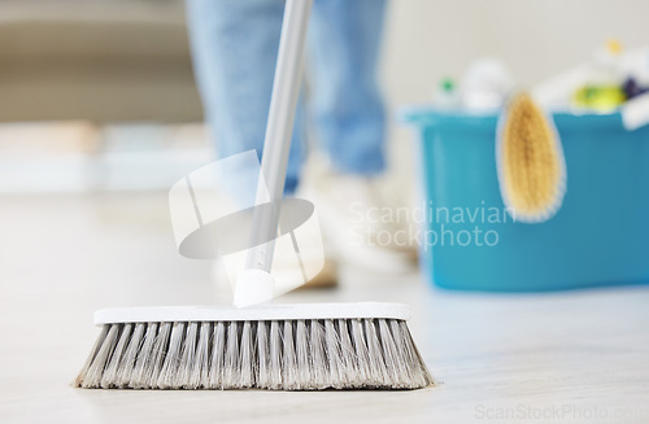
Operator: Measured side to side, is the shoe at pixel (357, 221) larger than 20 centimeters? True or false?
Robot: False
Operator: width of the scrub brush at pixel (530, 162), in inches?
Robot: I'd estimate 2.8 inches.
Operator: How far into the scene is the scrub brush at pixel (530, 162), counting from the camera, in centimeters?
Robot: About 135.1 centimeters from the camera.
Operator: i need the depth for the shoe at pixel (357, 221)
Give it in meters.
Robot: About 1.654 meters from the camera.
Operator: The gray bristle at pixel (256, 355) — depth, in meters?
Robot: That's 1.073 meters.
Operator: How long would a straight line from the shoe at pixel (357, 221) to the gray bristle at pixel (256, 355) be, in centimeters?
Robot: It's about 59.9 centimeters.
